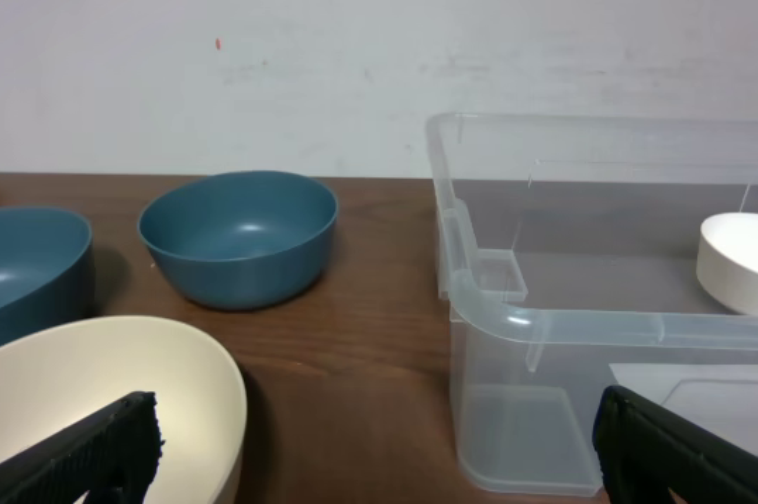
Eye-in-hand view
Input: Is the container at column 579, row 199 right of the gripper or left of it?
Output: Right, judging by the image.
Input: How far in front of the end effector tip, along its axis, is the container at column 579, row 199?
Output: 31.8 cm or so.
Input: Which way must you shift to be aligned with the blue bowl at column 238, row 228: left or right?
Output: My answer: left.
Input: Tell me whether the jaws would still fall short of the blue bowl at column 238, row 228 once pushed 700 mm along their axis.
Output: No.
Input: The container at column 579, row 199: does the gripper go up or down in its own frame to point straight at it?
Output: It's down.
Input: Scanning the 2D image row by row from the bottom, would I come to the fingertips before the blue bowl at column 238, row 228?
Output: Yes.
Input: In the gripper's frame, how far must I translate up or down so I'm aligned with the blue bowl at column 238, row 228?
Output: Go 11.3 cm down.
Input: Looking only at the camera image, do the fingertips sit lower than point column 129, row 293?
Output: Yes.
